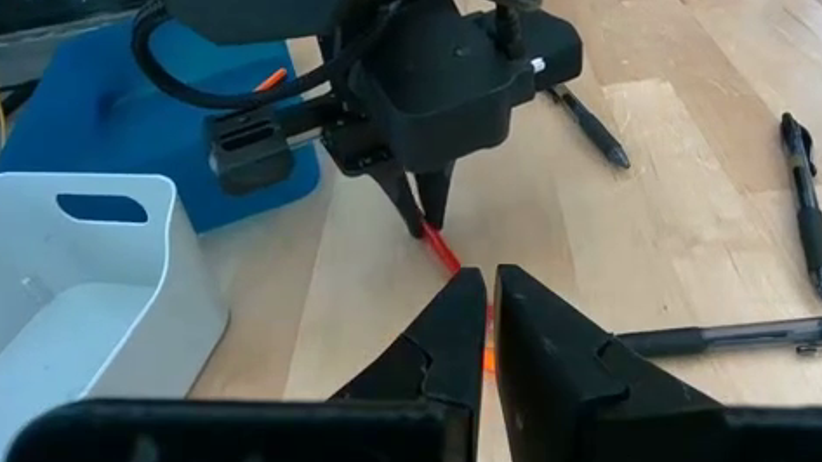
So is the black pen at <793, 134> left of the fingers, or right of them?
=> Right.
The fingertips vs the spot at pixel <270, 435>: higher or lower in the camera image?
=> Higher.
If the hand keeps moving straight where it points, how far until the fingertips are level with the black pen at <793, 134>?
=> ~216 mm.
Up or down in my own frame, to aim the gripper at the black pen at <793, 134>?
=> Down.
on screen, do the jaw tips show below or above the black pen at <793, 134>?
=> Below.
